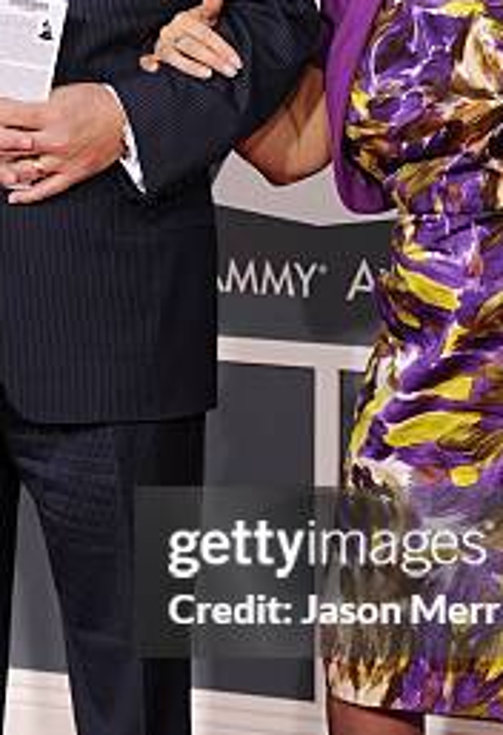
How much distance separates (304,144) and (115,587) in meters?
0.64

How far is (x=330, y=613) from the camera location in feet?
12.4

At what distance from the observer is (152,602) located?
3585 mm

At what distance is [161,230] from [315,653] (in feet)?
3.79

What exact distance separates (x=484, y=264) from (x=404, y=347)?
17cm

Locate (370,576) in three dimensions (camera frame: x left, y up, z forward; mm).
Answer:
(-155, -272, 3707)

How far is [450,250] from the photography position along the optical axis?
3587mm

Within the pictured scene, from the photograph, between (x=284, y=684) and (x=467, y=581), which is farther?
(x=284, y=684)

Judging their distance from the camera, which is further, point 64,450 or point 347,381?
point 347,381

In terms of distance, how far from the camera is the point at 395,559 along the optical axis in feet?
12.1

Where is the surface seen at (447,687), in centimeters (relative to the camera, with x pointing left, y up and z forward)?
(-25, -41, 366)

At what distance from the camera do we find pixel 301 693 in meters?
4.53

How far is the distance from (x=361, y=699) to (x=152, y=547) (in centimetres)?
36

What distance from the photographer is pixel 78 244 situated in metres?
3.48

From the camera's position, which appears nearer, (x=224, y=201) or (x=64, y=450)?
(x=64, y=450)

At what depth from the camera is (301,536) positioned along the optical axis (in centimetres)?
429

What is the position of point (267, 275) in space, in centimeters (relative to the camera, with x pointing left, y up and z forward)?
(-2, 14, 444)

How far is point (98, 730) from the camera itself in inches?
143

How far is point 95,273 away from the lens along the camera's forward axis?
3490 mm

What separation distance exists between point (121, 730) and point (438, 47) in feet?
3.11

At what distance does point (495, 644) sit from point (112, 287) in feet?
2.23
